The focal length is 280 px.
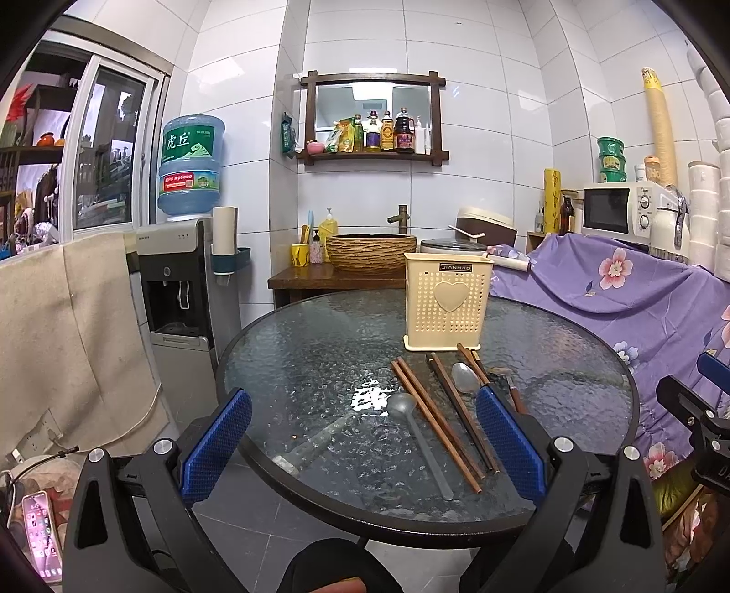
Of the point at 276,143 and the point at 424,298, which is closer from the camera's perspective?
the point at 424,298

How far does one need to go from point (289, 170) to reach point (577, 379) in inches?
53.51

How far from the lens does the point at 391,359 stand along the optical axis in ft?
1.445

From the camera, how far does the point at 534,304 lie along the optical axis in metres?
0.885

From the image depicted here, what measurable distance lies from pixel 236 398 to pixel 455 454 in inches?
8.58

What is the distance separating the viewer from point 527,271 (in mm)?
923

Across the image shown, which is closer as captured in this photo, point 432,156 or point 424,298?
point 424,298

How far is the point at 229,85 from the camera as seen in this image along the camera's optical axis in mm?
838

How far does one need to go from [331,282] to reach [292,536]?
0.930 m

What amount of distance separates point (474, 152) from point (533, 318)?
3.602ft

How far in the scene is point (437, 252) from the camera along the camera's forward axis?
3.334 ft

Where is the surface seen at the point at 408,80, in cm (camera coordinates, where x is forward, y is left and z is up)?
(111.3, -23.1, 120.0)

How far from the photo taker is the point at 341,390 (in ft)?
1.170

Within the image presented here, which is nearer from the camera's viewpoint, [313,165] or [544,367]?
[544,367]

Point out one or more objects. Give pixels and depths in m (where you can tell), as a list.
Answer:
- water dispenser [183, 283]
- grey long-handled spoon [418, 438]: 0.268 m
- round glass table [320, 365]
- cream perforated utensil holder [448, 303]: 0.432 m
- woven basin [372, 253]: 1.026 m
- metal spoon [464, 377]: 0.347 m

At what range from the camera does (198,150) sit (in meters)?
0.750

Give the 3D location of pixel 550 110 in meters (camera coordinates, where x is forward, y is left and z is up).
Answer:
(1.096, -1.133, 1.193)

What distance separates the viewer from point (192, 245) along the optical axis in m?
0.775
